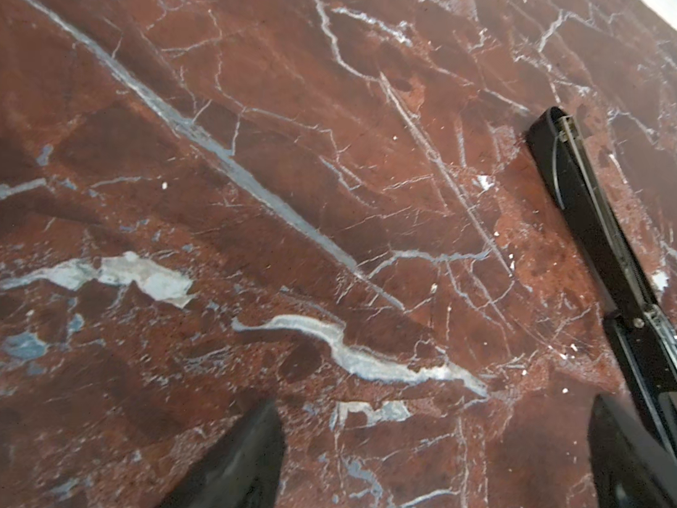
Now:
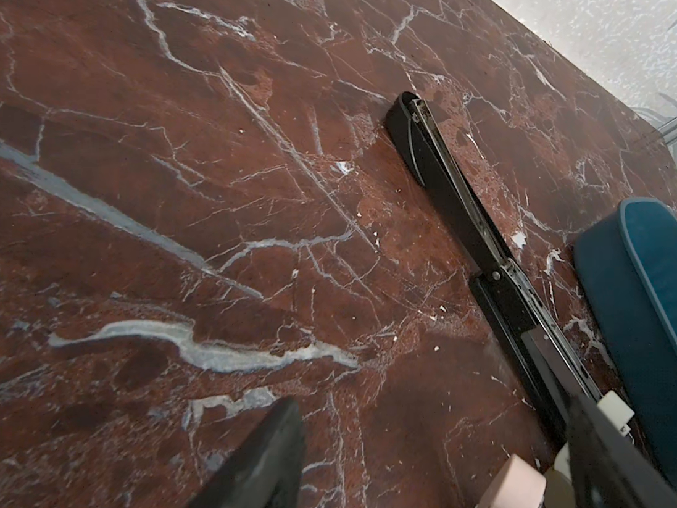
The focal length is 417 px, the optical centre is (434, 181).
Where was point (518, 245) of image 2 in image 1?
[659, 287]
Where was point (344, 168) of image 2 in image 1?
[485, 182]
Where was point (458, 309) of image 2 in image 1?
[590, 350]
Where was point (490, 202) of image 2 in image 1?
[631, 234]
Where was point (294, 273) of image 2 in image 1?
[433, 288]
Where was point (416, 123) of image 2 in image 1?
[563, 142]
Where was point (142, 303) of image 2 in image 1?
[304, 300]
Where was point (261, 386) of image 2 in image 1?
[398, 400]
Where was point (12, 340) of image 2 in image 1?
[205, 319]
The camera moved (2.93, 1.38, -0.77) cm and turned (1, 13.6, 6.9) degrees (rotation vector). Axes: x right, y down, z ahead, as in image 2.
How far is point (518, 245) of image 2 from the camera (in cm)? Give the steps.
Same point in image 1: (659, 287)
Lens distortion: small, but non-square pixels can throw off triangulation
Depth by eye ≈ 36.6 cm
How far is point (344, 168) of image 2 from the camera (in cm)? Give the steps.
Same point in image 1: (485, 182)
Lens distortion: small
Corrected for the turn = (485, 182) rotated by (-1, -13.6, -6.9) degrees = (386, 189)
Parallax in x = 386 - 344 = 42 px
Pixels from centre = 386 - 434 = -48 px
Depth = (focal length · move right - pixels from centre · move ahead) / parallax = (417 · 2.93 - (-48) · (-0.77)) / 42 = (1221.81 - 36.96) / 42 = 1184.85 / 42 = 28.2 cm
